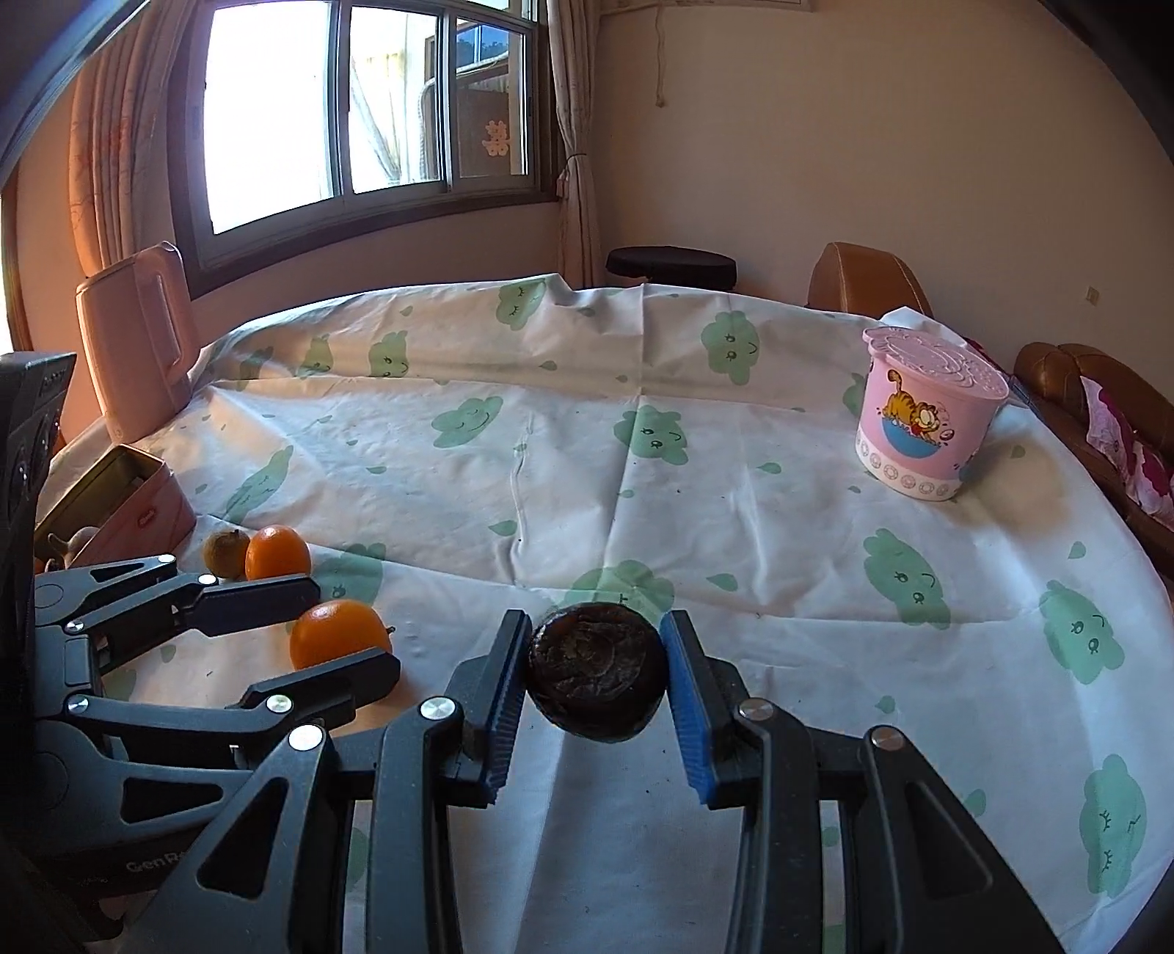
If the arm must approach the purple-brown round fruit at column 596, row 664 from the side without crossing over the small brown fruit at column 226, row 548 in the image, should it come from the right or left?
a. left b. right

b.

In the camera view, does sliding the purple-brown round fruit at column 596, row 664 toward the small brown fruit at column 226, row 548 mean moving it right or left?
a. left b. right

a.

